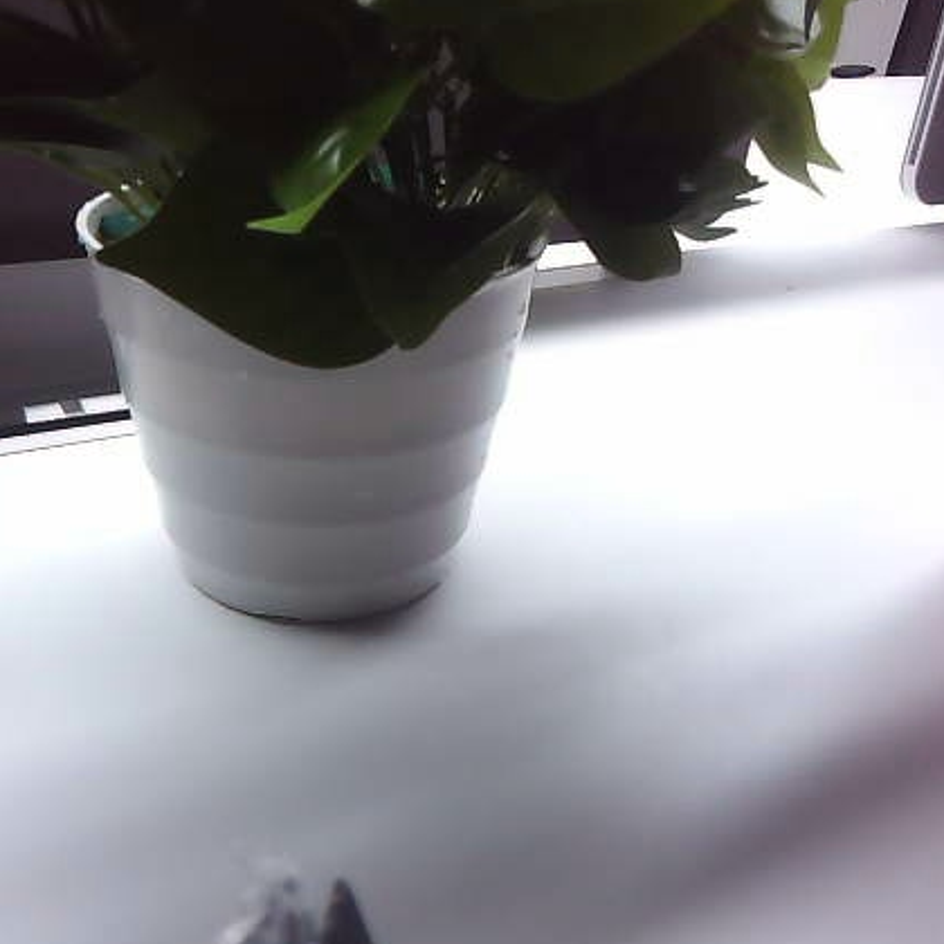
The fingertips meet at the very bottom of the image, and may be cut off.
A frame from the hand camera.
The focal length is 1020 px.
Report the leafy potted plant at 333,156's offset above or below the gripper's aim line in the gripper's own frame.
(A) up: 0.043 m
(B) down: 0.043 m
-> (A)
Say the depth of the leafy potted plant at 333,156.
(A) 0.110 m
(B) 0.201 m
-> (B)
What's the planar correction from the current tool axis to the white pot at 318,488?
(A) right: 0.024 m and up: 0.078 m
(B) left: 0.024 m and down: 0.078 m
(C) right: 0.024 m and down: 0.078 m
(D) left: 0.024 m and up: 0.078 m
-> (B)
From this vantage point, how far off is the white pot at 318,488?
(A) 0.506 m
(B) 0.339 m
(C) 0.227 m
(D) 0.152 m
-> (B)
